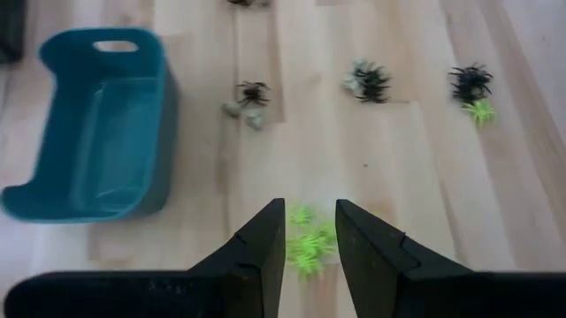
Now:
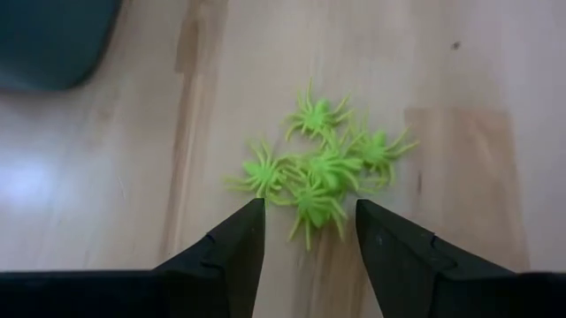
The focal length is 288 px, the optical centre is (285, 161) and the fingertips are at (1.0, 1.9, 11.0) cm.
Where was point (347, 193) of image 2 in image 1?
[321, 256]
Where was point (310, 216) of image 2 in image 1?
[305, 268]
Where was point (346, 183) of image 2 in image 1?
[320, 251]
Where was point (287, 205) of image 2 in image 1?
[293, 265]
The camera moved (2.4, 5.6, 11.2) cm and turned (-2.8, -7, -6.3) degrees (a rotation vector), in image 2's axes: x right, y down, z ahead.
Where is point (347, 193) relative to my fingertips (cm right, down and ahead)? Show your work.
In image 1: (321, 256)
Lens distortion: small
Without the rotation = (321, 256) rotated by (2.8, 7, 6.3) degrees = (347, 248)
Shift in y = 248 − 193 = 55 px
Pixels from centre = 248 − 161 = 87 px
Depth = (focal length × move down − pixels from centre × move ahead) ÷ shift = (288 × 5.6 − 87 × 11.2) ÷ 55 = (1612.8 − 974.4) ÷ 55 = 638.4 ÷ 55 = 11.6 cm
Right of the camera = (x − centre x) × depth ÷ focal length = (347 − 285) × 11.6 ÷ 288 = 2.5 cm
Down from the camera = (y − centre y) × depth ÷ focal length = (193 − 161) × 11.6 ÷ 288 = 1.3 cm
From the fingertips = (right, down, depth) − fingertips = (2.5, 1.3, 11.6) − (1.0, 1.9, 11.0) = (1.5, -0.6, 0.6) cm
Is that point where the fingertips would close? maybe
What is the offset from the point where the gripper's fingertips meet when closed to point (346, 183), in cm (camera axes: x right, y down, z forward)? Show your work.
In image 1: (320, 251)
Lens distortion: small
Without the rotation = (320, 251) rotated by (2.8, 7, 6.3) degrees = (346, 243)
Shift in y = 243 − 183 = 60 px
Pixels from centre = 243 − 161 = 82 px
Depth = (focal length × move down − pixels from centre × move ahead) ÷ shift = (288 × 5.6 − 82 × 11.2) ÷ 60 = (1612.8 − 918.4) ÷ 60 = 694.4 ÷ 60 = 11.6 cm
Right of the camera = (x − centre x) × depth ÷ focal length = (346 − 285) × 11.6 ÷ 288 = 2.5 cm
Down from the camera = (y − centre y) × depth ÷ focal length = (183 − 161) × 11.6 ÷ 288 = 0.9 cm
From the fingertips = (right, down, depth) − fingertips = (2.5, 0.9, 11.6) − (1.0, 1.9, 11.0) = (1.5, -1.0, 0.6) cm
Is that point where the fingertips would close? maybe
